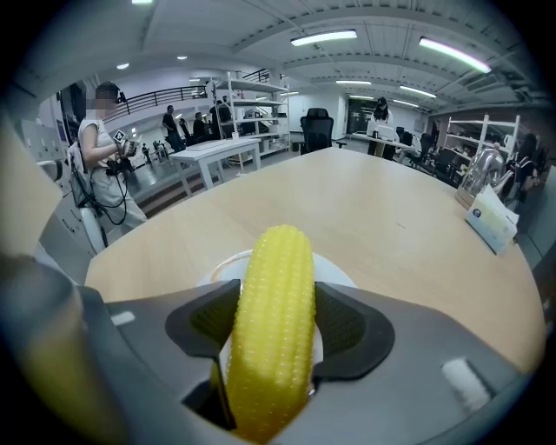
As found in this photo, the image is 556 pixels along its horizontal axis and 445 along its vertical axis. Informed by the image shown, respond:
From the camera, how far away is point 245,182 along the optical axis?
1.038ft

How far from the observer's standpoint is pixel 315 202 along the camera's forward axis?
0.765 ft

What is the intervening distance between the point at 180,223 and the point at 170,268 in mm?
96

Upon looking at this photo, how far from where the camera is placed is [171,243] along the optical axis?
0.548 feet

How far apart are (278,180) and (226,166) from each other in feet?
10.454

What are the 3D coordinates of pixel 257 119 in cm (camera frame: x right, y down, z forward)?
(-47.0, -218.8, 256.4)

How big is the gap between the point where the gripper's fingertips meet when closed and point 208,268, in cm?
8.1

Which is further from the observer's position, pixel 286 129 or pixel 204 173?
pixel 286 129

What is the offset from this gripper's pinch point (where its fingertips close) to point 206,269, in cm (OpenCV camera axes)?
(-7.7, 1.0, 3.0)

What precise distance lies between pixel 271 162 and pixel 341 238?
10.937ft

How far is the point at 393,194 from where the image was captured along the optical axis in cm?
24.7

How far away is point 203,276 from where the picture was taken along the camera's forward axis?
0.423 ft

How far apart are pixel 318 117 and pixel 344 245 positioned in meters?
2.245

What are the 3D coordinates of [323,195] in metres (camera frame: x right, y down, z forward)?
(0.089, -0.040, 0.249)

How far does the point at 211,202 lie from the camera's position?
0.823 ft

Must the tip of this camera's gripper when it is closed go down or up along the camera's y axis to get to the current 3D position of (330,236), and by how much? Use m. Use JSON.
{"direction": "up", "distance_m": 0.025}

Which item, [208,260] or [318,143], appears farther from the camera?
[318,143]

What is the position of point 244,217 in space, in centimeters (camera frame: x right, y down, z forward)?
(-5.5, 0.3, 20.9)

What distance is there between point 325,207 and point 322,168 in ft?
0.696

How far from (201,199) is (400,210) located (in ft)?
1.343

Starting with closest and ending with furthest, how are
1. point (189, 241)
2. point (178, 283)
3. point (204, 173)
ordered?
point (178, 283) → point (189, 241) → point (204, 173)

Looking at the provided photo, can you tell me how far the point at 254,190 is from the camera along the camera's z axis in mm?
278

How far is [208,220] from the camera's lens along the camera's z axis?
0.678ft

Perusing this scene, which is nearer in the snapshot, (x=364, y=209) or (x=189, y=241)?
(x=189, y=241)

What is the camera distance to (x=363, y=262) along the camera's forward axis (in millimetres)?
131

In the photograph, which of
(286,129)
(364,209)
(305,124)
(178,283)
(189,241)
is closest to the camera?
(178,283)

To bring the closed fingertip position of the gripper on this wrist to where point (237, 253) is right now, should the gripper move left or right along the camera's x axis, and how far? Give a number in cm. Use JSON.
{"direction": "left", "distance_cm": 4.3}
